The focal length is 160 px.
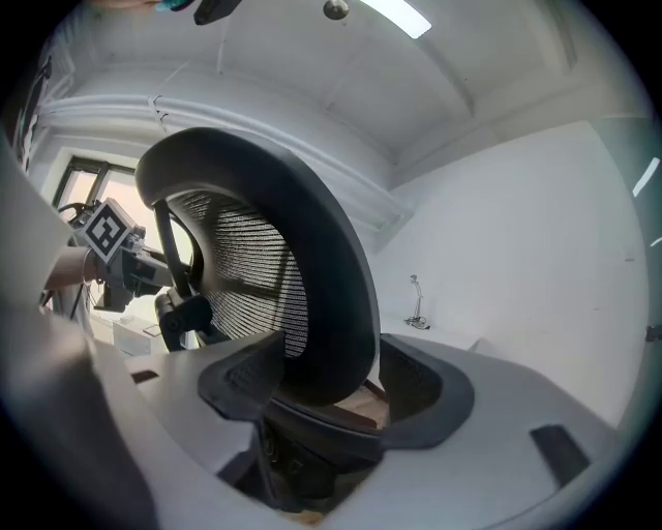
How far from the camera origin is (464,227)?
1.06m

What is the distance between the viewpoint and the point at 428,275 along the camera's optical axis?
127.1 centimetres

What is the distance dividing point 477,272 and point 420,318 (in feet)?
1.95

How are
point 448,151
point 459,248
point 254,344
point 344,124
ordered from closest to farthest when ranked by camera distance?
point 254,344, point 459,248, point 448,151, point 344,124

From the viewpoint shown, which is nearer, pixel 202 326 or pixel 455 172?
pixel 202 326

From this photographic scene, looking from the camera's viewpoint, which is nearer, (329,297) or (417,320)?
(329,297)

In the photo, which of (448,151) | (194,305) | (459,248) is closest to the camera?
(194,305)

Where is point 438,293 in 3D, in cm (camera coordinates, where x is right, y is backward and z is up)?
(89.4, -116.0, -27.0)

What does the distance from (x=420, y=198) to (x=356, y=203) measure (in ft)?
2.37

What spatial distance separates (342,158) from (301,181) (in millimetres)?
1957

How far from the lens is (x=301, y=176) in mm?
63

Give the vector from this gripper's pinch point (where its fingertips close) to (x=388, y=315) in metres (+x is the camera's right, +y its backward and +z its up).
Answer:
(0.585, -1.404, -0.500)

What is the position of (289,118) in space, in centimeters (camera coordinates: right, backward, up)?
(-46.7, -130.8, 154.9)

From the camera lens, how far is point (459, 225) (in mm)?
1100

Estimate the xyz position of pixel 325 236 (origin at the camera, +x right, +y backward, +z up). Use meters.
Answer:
(-0.003, -0.070, 0.011)

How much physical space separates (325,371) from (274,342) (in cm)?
3.7

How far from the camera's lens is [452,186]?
119.7 centimetres

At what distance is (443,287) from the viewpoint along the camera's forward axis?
113.3 centimetres

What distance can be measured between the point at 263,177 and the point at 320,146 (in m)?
1.88

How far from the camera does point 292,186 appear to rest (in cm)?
6.4

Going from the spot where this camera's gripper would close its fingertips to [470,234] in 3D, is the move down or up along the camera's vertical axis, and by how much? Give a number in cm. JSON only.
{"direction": "up", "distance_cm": 27.2}

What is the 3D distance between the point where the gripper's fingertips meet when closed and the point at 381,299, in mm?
1704

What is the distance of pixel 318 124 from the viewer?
1480mm

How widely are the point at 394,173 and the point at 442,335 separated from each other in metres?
2.16

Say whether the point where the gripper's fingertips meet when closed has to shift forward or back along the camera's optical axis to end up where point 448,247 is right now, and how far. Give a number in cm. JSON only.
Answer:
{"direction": "forward", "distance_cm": 105.4}

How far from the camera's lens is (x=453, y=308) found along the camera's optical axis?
1.01 metres

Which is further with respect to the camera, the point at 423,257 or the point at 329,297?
the point at 423,257
